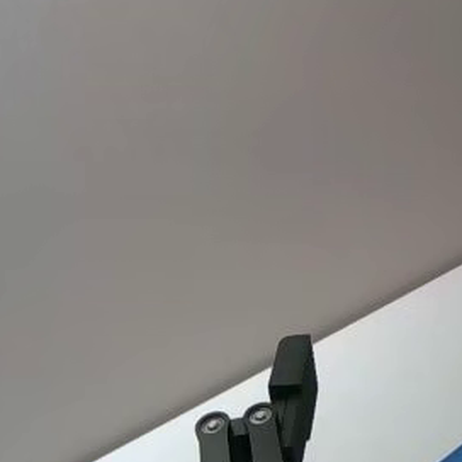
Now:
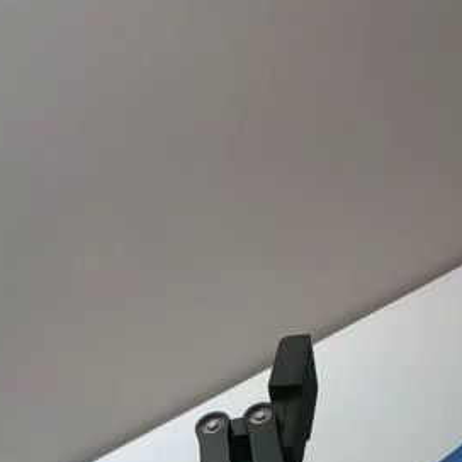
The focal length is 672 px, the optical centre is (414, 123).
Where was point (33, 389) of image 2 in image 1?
[33, 390]
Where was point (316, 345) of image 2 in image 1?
[316, 345]
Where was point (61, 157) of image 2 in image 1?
[62, 158]
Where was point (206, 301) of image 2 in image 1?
[206, 301]
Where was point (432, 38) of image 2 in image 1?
[431, 38]
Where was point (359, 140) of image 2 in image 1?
[358, 140]
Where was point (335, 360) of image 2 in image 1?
[335, 360]
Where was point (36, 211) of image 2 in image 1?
[36, 212]
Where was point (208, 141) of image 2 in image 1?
[207, 142]
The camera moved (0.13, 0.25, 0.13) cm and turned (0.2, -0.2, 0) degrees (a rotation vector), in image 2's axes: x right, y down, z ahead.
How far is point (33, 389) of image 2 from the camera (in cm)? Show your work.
Match in image 1: (33, 390)
Lens distortion: too large to triangulate
Estimated depth ≈ 43.9 cm
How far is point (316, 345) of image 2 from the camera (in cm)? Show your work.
Match in image 1: (316, 345)
Lens distortion: small
Corrected for the turn = (316, 345) rotated by (-0.2, 0.2, 0) degrees = (318, 347)
Parallax in x = 318 − 316 = 2 px, too small to triangulate
Estimated depth ≈ 53.6 cm
